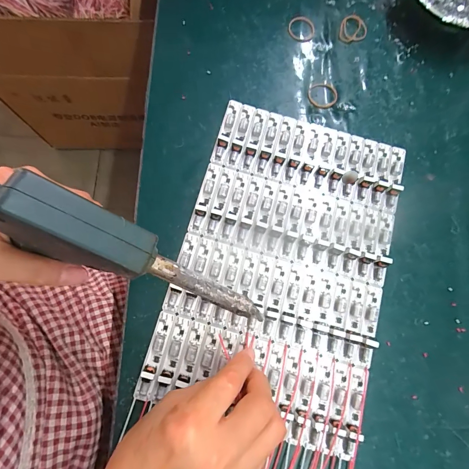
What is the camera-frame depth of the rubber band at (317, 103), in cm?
32.2
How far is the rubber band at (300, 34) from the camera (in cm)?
33.9
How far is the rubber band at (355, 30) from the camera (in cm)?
34.6
